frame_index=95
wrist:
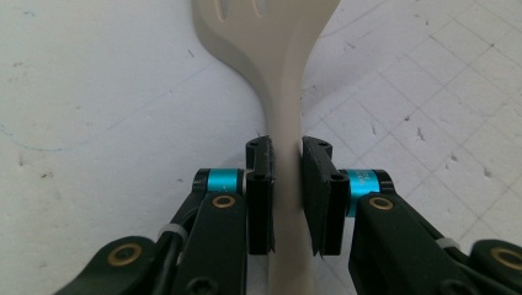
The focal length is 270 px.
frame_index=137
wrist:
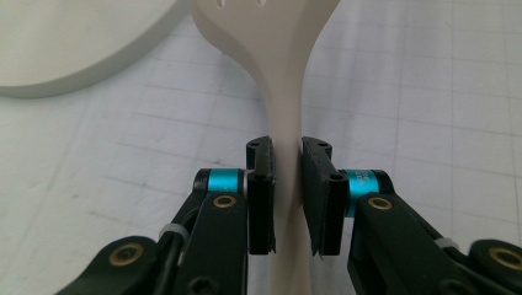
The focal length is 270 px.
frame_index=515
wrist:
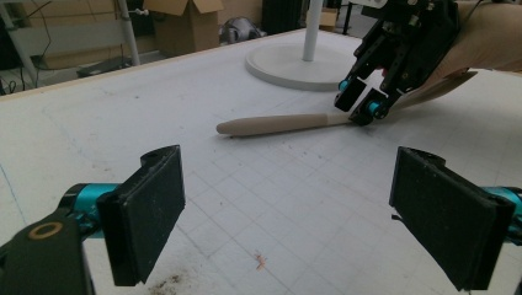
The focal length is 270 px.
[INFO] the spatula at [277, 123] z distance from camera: 27.5 centimeters
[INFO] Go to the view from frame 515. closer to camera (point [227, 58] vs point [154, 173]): point [154, 173]
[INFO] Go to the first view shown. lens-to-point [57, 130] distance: 12.3 centimeters
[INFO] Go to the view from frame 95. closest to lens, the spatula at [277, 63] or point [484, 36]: the spatula at [277, 63]
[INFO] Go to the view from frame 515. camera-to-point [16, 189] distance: 20.6 centimeters
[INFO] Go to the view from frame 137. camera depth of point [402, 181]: 12.1 centimeters
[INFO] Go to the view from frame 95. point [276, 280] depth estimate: 8.4 centimeters
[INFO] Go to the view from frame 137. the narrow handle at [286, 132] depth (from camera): 10.1 centimeters
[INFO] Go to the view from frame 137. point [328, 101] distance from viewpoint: 14.1 centimeters
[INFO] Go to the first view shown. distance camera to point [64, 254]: 10.4 centimeters
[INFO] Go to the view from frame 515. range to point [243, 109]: 32.3 centimeters
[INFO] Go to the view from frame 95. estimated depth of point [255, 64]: 10.8 centimeters
